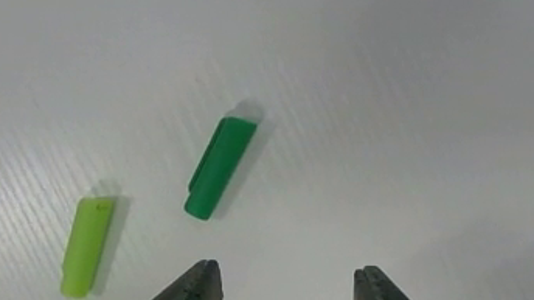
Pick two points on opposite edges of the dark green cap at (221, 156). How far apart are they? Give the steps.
Actual size ≈ 4.1 cm
Opposite edges: (192, 215), (241, 118)
Size in the image = √((241 - 192)² + (215 - 118)²) = 109 px
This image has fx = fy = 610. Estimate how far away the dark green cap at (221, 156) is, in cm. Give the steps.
Distance = focal length × actual size / size in the image = 610 × 4.1 / 109 = 22.9 cm
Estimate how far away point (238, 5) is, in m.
0.234
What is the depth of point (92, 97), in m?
0.245
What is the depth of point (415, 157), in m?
0.226
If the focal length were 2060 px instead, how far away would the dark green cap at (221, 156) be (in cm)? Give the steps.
Distance = focal length × actual size / size in the image = 2060 × 4.1 / 109 = 77.5 cm
